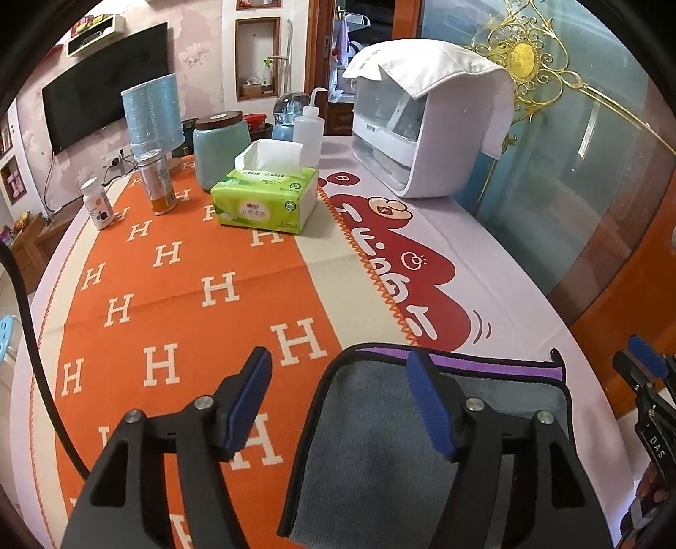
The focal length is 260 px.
Point to a tissue pack, then give the depth in cm.
=> 265,199, 30.7 cm
Looking at this photo, what's the depth of the point at 516,114, in cm?
=> 28.0 cm
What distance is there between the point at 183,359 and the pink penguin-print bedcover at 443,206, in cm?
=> no pink penguin-print bedcover in this image
